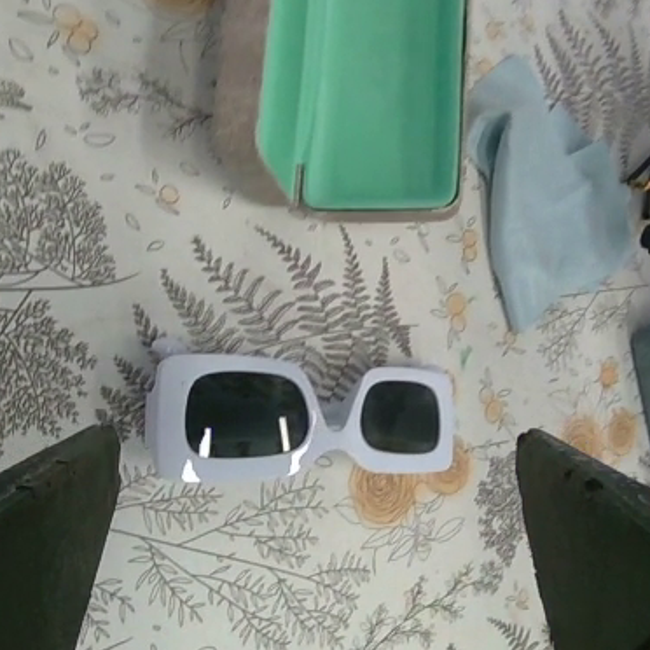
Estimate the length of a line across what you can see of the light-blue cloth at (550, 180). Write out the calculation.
Physical span ≈ 13.5 cm
Edge pixels: (527, 61), (572, 292)
Span in the image = sqrt((572 - 527)^2 + (292 - 61)^2) = 235 px
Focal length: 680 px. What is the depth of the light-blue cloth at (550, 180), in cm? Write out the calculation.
Distance = focal length * physical span / span in the image = 680 * 13.5 / 235 = 39.1 cm
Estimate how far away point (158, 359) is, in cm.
26.0
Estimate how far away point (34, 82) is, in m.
0.24
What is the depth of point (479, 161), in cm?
35.9
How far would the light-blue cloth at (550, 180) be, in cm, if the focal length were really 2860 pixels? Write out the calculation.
Distance = focal length * physical span / span in the image = 2860 * 13.5 / 235 = 164.3 cm
